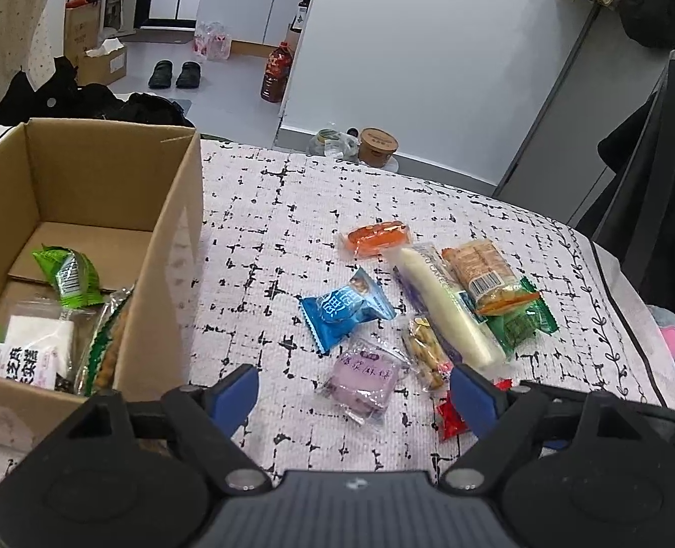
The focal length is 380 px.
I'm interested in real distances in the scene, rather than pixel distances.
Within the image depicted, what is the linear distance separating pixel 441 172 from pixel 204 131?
3.122 feet

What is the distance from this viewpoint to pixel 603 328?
1.031 feet

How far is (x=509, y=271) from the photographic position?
0.887 feet

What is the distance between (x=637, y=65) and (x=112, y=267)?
1.33 metres

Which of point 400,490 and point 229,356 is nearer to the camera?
point 400,490

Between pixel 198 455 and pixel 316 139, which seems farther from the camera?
pixel 316 139

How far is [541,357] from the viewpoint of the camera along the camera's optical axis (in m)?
0.28

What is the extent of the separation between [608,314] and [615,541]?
1.317 ft

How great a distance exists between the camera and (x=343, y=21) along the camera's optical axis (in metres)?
1.05

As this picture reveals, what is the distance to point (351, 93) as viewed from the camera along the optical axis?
1.24m

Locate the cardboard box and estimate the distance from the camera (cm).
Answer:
[168,266], 17.6 cm

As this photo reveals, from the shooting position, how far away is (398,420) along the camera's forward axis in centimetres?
22.5

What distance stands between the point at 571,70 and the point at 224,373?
1.49 meters

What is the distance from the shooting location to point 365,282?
0.866ft

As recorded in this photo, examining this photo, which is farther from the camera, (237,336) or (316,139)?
(316,139)

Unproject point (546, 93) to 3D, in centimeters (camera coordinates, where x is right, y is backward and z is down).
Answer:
(79.3, -115.3, -70.5)

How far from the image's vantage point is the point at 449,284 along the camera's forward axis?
0.906 ft

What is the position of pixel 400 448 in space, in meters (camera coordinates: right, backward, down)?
(0.038, -0.212, 0.108)
